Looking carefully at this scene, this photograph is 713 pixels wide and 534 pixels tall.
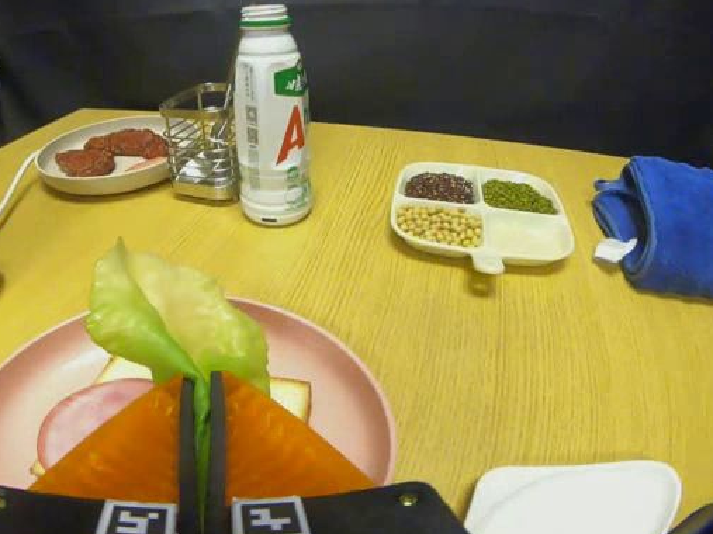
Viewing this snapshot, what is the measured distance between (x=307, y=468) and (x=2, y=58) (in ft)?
3.277

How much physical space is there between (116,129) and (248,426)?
0.554 meters

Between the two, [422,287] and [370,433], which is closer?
[370,433]

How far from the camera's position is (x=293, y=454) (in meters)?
0.103

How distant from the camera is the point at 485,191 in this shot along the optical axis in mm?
424

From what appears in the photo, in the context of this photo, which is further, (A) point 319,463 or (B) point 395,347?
(B) point 395,347

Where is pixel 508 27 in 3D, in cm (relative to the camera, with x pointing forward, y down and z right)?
(56.5, -37.1, 25.2)

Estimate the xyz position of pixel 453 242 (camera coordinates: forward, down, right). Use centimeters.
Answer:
(35.3, -1.9, 7.6)

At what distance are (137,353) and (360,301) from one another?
0.194 meters

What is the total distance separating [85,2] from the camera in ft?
1.810

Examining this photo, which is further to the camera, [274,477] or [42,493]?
[274,477]

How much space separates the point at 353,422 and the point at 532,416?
0.108 m

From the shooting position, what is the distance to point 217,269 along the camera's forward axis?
1.091 ft

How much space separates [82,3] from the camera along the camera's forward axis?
554 millimetres

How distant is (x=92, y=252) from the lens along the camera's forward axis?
1.090 feet

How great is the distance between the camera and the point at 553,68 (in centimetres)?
59.4

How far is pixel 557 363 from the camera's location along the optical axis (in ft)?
0.897
